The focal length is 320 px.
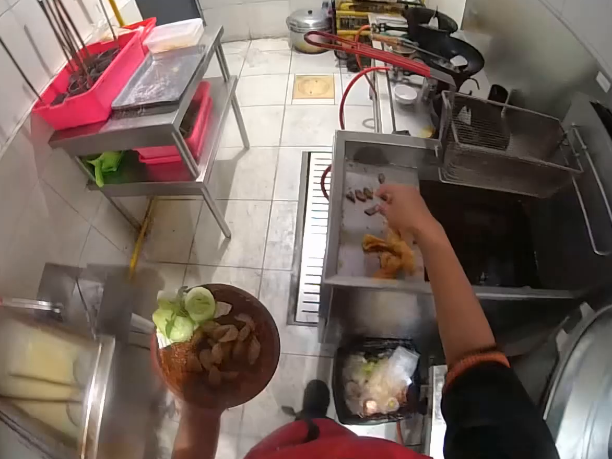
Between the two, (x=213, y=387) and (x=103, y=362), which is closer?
(x=213, y=387)

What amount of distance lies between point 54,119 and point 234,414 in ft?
4.608

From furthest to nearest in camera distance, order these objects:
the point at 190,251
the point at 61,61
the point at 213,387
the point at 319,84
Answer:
the point at 319,84, the point at 190,251, the point at 61,61, the point at 213,387

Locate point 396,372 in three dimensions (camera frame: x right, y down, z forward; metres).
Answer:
(0.297, 0.446, 0.920)

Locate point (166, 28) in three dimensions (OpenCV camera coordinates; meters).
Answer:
(-0.591, -0.912, 1.137)

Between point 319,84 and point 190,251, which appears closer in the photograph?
point 190,251

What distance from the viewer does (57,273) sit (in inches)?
28.47

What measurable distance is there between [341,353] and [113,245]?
1.224m

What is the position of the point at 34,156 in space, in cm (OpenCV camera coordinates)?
(-103.2, -29.1, 88.7)

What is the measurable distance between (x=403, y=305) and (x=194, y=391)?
775 mm

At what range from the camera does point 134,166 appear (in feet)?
4.246

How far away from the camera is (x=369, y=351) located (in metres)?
0.999

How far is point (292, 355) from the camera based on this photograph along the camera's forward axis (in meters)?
1.353

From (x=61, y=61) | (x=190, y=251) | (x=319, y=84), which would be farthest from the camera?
(x=319, y=84)

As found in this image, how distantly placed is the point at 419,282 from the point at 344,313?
0.478 meters

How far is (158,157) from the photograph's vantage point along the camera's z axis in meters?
1.267

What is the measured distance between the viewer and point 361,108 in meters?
2.043

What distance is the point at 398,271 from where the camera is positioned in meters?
0.641

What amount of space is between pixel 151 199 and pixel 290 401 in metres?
1.311

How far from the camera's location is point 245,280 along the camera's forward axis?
59.40 inches

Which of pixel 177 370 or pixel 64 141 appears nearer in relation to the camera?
pixel 177 370

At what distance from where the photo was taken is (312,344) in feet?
4.506

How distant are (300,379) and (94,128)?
4.339 ft
